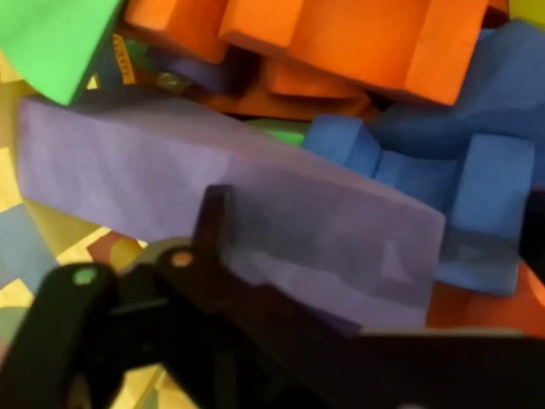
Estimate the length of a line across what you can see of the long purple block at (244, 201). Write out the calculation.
Real span ≈ 13.8 cm
Opposite edges: (19, 115), (431, 272)
Apparent span = √((431 - 19)² + (272 - 115)²) = 441 px
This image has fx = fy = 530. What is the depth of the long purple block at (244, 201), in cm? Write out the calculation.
Depth = focal length · real span / apparent span = 530 · 13.8 / 441 = 16.6 cm
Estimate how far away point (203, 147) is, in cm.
15.5
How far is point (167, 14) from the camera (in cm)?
14.7
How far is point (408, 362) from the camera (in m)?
0.087
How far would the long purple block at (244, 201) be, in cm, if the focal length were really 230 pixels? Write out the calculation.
Depth = focal length · real span / apparent span = 230 · 13.8 / 441 = 7.2 cm
